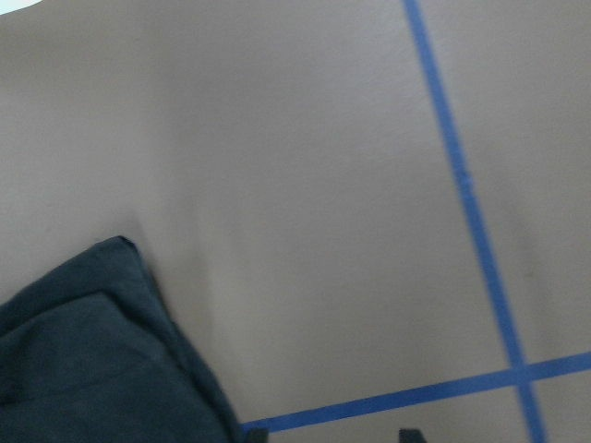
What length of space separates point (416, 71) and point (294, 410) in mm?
256

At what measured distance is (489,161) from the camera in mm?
289

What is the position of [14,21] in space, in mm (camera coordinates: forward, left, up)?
(403, 268, 189)

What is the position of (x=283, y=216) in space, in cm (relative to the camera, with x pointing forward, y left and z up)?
(31.8, 0.9, 0.3)

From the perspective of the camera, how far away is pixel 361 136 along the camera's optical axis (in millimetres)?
312

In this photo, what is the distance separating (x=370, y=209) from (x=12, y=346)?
0.296m

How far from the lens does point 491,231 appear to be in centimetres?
28.2

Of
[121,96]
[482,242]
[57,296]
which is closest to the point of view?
[482,242]

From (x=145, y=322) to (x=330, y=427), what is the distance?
0.500 feet

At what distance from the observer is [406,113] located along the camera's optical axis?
0.307 meters

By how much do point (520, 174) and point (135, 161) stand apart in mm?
291

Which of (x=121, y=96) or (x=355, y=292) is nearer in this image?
(x=355, y=292)

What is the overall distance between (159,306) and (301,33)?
0.237m

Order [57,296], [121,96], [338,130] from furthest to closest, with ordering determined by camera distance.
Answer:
[121,96], [57,296], [338,130]

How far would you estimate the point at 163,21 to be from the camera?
366 millimetres

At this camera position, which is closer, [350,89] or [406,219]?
[406,219]

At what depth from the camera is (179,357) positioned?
0.309 metres

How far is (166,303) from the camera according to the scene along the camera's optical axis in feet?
1.075

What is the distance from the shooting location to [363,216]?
0.304 metres

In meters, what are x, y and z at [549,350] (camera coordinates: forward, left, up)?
(0.265, -0.158, -0.081)

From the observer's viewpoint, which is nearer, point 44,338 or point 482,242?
point 482,242

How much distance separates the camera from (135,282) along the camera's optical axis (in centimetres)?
32.4

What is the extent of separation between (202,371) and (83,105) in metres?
0.249
